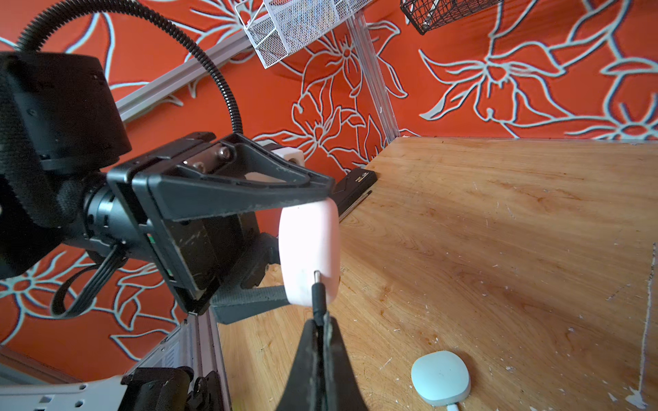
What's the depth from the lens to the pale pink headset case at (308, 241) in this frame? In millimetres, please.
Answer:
110 millimeters.
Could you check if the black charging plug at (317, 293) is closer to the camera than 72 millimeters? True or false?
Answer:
False.
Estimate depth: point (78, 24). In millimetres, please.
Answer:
398 millimeters.
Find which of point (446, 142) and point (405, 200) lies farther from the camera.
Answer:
Point (446, 142).
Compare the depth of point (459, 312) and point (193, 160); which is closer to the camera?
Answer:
Point (193, 160).
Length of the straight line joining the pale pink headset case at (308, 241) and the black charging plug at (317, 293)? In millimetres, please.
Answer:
22 millimeters.
